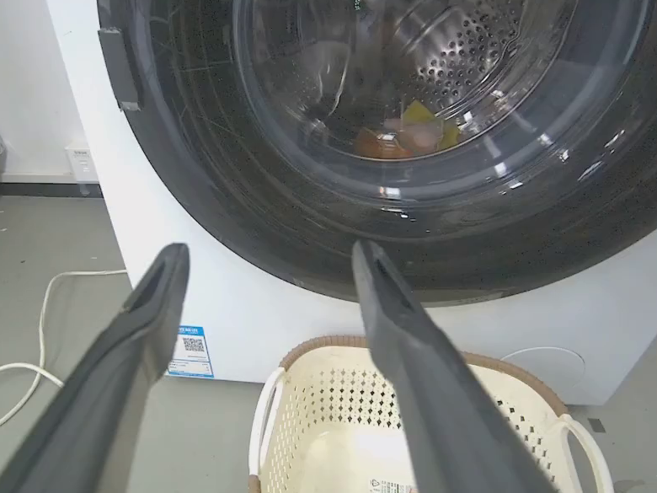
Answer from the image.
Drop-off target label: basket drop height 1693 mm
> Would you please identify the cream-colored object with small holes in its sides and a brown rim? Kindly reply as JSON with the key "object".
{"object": "laundry basket"}
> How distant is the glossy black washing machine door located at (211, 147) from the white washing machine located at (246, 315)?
235 millimetres
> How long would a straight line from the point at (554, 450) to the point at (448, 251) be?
232 millimetres
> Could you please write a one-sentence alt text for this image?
A robot gripper reaches toward the round door of a front-loading washing machine, with an open basket on the floor below.
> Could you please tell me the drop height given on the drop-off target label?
1693 mm
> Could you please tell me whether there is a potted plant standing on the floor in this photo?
No, there is no potted plant on the floor.
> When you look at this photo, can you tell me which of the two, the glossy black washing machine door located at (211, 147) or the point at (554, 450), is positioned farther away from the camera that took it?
the point at (554, 450)
